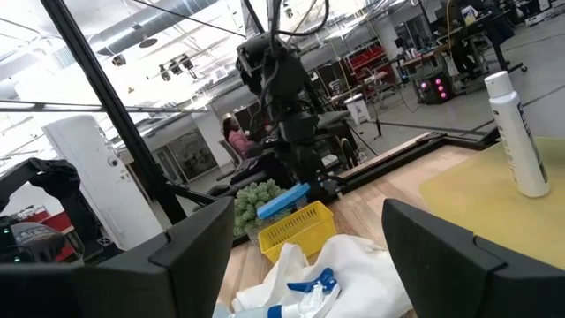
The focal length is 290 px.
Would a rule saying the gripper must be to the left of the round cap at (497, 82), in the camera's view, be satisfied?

Yes.

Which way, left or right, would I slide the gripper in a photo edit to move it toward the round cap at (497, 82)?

Right.

